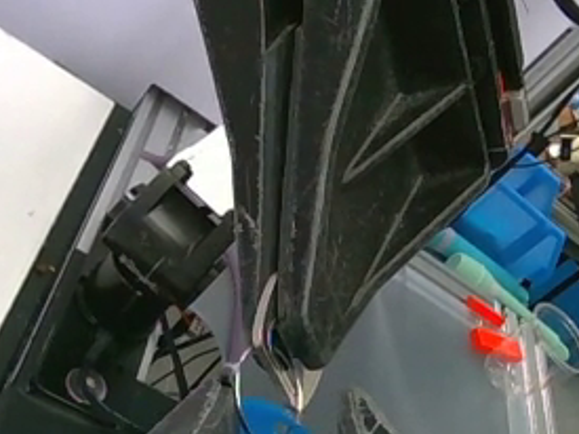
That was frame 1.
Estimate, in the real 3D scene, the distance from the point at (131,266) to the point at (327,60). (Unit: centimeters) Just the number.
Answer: 43.1
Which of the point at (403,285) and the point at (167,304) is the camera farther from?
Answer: point at (403,285)
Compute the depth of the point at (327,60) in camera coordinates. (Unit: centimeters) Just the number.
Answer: 16.4
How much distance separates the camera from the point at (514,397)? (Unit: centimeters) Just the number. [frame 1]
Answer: 94.2
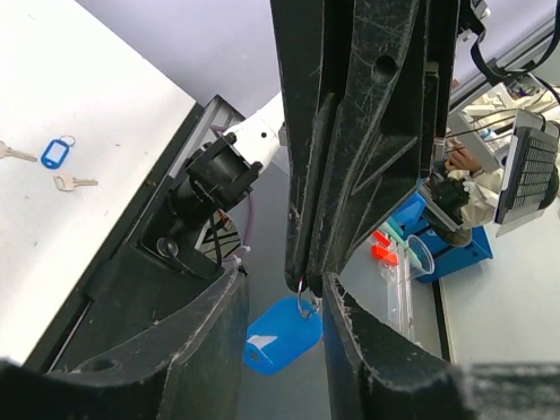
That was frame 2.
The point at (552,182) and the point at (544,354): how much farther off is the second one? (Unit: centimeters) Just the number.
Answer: 121.1
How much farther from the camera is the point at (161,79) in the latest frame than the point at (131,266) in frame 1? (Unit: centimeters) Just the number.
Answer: 20.3
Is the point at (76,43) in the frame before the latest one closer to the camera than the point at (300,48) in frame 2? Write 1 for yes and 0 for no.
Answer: 0
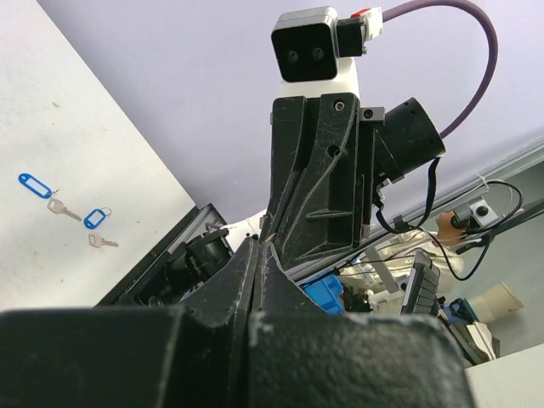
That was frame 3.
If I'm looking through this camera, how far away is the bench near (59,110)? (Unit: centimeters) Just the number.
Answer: 61.1
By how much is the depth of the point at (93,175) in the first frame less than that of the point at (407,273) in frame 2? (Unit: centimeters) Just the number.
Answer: 26.0
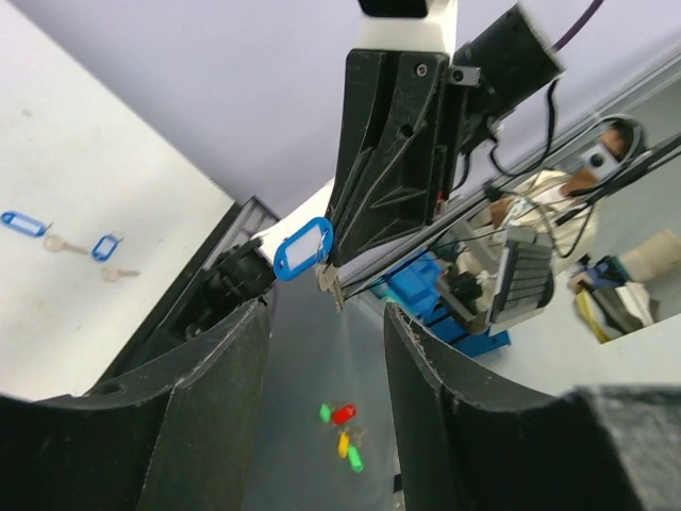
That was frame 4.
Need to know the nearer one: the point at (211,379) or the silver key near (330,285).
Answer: point at (211,379)
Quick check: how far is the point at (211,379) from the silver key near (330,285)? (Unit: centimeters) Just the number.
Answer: 13.7
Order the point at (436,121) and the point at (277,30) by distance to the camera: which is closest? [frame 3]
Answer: point at (277,30)
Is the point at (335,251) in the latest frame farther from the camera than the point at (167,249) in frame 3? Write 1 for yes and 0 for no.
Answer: 0
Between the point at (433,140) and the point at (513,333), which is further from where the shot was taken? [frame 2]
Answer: point at (513,333)
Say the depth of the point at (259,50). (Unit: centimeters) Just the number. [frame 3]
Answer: 74.1
